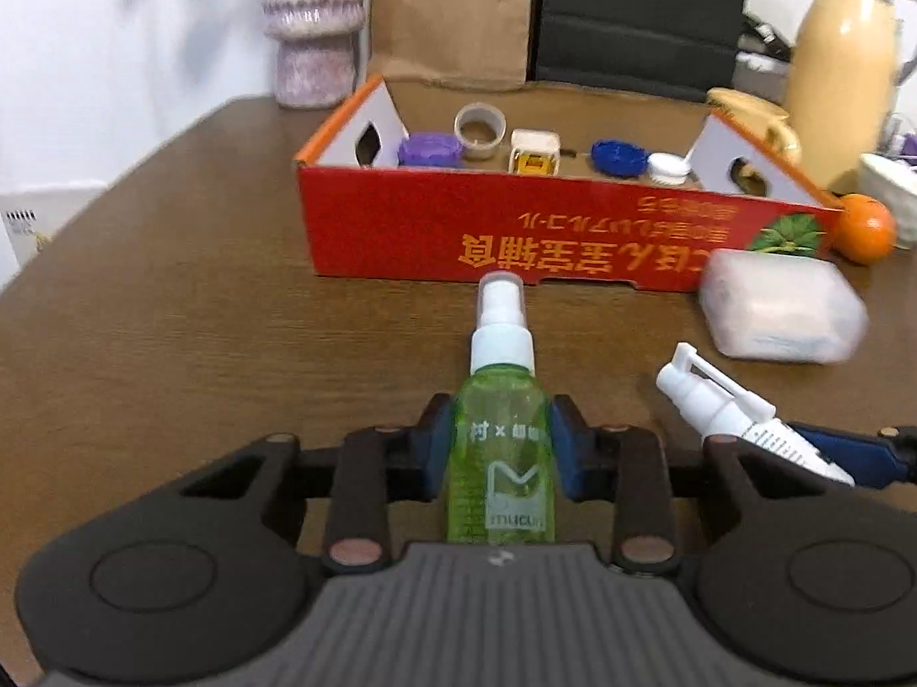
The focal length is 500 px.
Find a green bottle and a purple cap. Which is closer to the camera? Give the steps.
Green bottle: at (500, 467), depth: about 14.0 cm
Purple cap: at (423, 151), depth: about 40.0 cm
Comparison: 14.0 < 40.0
Answer: green bottle
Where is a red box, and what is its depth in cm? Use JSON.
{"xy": [386, 220], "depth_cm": 25.6}
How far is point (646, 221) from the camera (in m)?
0.26
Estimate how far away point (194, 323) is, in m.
0.24
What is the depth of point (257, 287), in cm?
26.9
